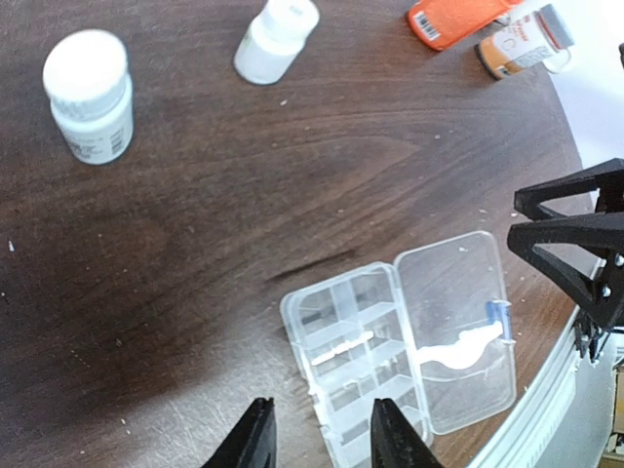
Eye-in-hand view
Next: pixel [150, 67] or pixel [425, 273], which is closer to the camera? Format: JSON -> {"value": "pixel [150, 67]"}
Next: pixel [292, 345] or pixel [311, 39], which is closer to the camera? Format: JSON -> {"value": "pixel [292, 345]"}
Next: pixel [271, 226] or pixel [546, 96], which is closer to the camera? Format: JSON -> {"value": "pixel [271, 226]"}
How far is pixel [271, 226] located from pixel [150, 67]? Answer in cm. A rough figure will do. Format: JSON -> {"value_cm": 11}
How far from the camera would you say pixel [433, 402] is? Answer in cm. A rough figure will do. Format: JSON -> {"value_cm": 21}
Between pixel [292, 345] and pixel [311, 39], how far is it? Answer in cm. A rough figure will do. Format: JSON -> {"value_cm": 19}
